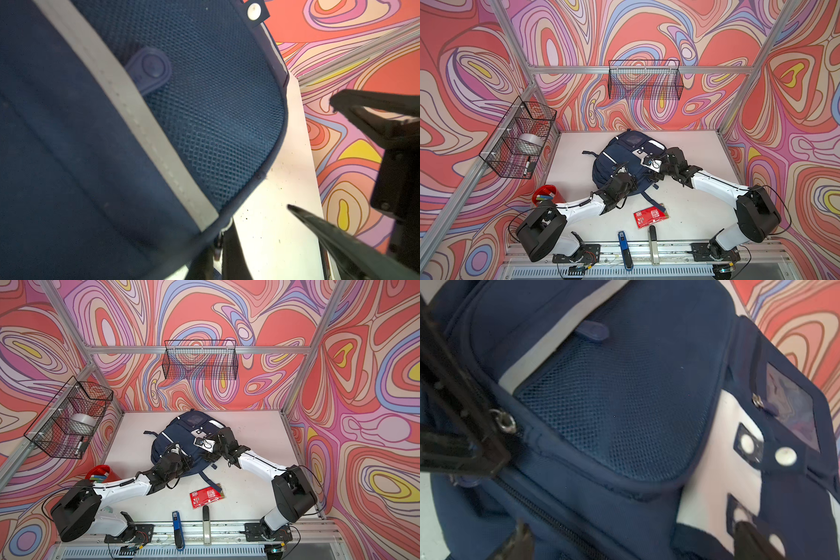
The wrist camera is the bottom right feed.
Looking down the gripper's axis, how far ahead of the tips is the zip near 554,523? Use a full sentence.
For the fingertips to be even with the zip near 554,523, the arm must advance 2.8 centimeters.
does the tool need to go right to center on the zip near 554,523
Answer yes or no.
No
